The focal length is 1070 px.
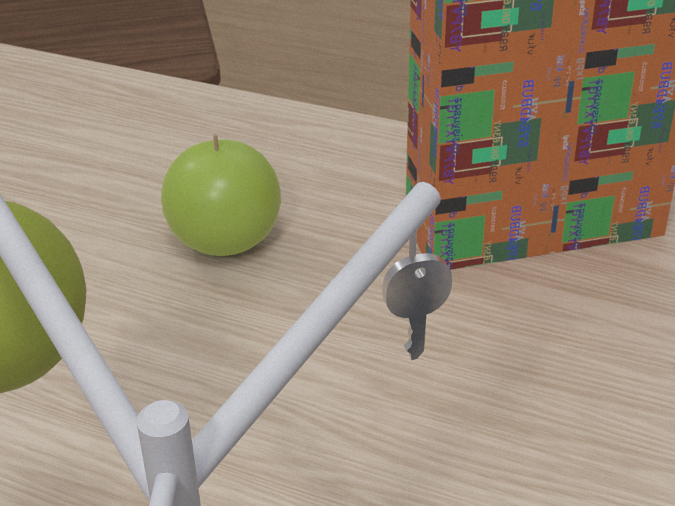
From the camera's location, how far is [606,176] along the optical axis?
2.121 feet

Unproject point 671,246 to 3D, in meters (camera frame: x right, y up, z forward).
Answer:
(0.211, 0.004, 0.677)

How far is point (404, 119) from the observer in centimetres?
222.5

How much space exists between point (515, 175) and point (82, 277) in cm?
33.0

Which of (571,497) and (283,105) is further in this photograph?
(283,105)

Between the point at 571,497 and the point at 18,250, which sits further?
the point at 571,497

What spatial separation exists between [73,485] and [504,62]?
0.32 m

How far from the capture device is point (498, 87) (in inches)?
23.32

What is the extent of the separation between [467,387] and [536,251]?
0.424 feet

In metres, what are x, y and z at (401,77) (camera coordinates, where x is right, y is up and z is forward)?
(0.143, 0.389, 2.377)

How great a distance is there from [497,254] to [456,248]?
0.03 metres

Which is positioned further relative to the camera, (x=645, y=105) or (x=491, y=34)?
(x=645, y=105)

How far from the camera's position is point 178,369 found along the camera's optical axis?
592 mm

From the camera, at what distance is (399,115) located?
88.10 inches

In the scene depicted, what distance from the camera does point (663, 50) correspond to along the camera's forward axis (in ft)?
1.98

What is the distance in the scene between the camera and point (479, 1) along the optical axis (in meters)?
0.56

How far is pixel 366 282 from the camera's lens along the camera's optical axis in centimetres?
30.8

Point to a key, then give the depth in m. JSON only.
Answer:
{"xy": [417, 294], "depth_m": 0.343}
